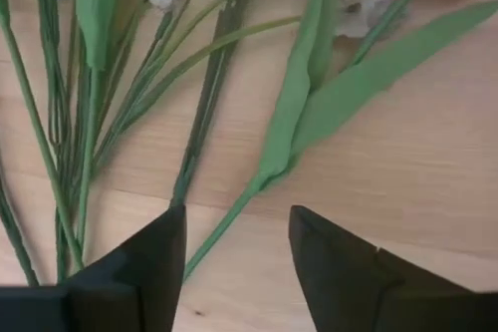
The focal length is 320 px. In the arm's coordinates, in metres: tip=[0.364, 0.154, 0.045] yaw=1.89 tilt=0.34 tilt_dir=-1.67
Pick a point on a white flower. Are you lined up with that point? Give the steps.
White flower: pixel (365, 8)
Where the gripper would land: (261, 179)
Offset right in the picture ≈ 0.038 m
Offset up in the picture ≈ 0.074 m
Picture right, in the arm's axes = (cos(yaw), sin(yaw)) = (cos(1.89), sin(1.89)) = (-0.314, 0.949)
Picture up, in the arm's axes = (-sin(yaw), cos(yaw)) = (-0.949, -0.314)
Move = offset right · picture right + offset up · picture up = 0.038 · (-0.314, 0.949) + 0.074 · (-0.949, -0.314) = (-0.082, 0.013) m
Goal = tip + move = (0.364, 0.154) + (-0.082, 0.013) = (0.282, 0.167) m
Length of the move = √((-0.082)² + 0.013²) = 0.083 m
Lined up (within 0.02 m)? 0.083 ≥ 0.02, so no
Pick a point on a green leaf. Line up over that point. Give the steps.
Green leaf: pixel (336, 102)
Where the gripper would land: (261, 179)
Offset right in the picture ≈ 0.030 m
Offset up in the picture ≈ 0.035 m
Picture right, in the arm's axes = (cos(yaw), sin(yaw)) = (cos(1.89), sin(1.89)) = (-0.314, 0.949)
Picture up, in the arm's axes = (-sin(yaw), cos(yaw)) = (-0.949, -0.314)
Move = offset right · picture right + offset up · picture up = 0.030 · (-0.314, 0.949) + 0.035 · (-0.949, -0.314) = (-0.043, 0.017) m
Goal = tip + move = (0.364, 0.154) + (-0.043, 0.017) = (0.321, 0.171) m
Length of the move = √((-0.043)² + 0.017²) = 0.046 m
Lined up to begin with (within 0.02 m)? 0.046 ≥ 0.02, so no
